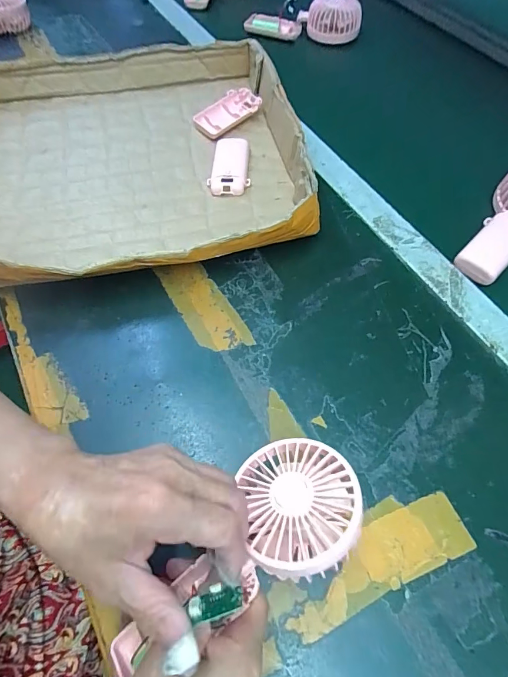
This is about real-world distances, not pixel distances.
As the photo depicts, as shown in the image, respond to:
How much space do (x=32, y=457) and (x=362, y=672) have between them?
0.832ft

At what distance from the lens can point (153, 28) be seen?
0.750 m

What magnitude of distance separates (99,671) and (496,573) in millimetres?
297

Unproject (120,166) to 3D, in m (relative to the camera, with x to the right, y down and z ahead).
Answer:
(-0.173, -0.224, 0.510)

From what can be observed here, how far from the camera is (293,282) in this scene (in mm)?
423

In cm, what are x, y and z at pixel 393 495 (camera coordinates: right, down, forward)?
(11.1, 12.5, 32.1)

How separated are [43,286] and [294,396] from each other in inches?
11.06

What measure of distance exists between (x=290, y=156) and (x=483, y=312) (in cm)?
28.5

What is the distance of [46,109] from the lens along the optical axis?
570mm

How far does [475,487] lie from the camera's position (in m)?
0.325

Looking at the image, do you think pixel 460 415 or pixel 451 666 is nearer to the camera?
pixel 451 666

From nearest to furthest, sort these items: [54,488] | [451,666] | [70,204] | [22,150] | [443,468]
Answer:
1. [54,488]
2. [451,666]
3. [443,468]
4. [70,204]
5. [22,150]

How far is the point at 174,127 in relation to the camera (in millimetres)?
549

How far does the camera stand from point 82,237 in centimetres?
44.6

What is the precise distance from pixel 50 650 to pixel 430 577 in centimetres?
26.9

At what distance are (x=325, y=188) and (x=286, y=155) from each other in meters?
0.064

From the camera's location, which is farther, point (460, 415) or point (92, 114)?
point (92, 114)

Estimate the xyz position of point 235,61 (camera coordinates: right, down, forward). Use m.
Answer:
(-0.028, -0.414, 0.585)

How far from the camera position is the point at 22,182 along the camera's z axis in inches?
19.72

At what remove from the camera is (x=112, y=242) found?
441mm

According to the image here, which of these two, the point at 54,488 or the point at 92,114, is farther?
the point at 92,114

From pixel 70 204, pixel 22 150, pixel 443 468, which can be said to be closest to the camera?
pixel 443 468

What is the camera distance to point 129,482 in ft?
0.691
